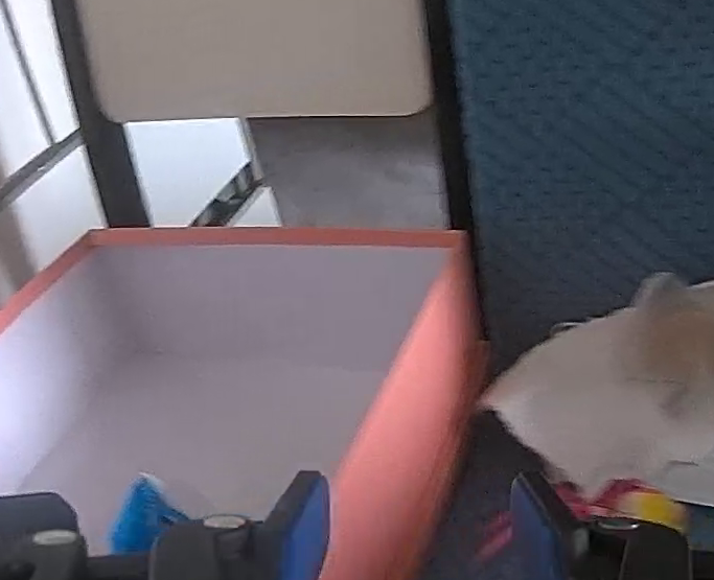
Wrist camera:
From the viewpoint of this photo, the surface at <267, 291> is 54.2 cm away.
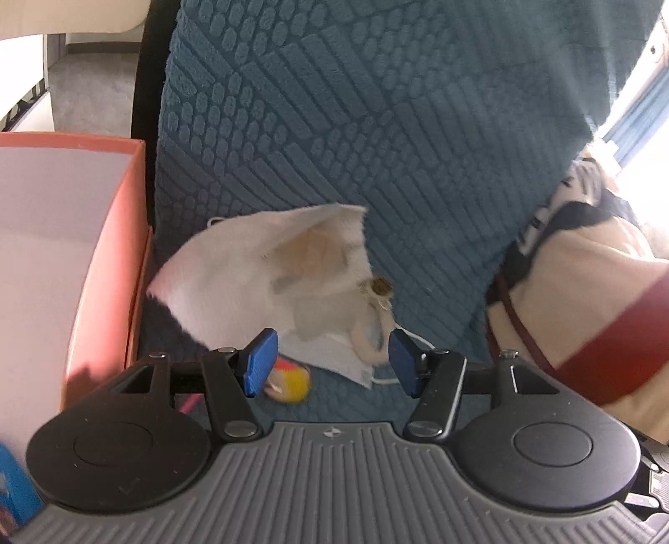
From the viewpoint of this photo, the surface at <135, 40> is 112.4 cm away.
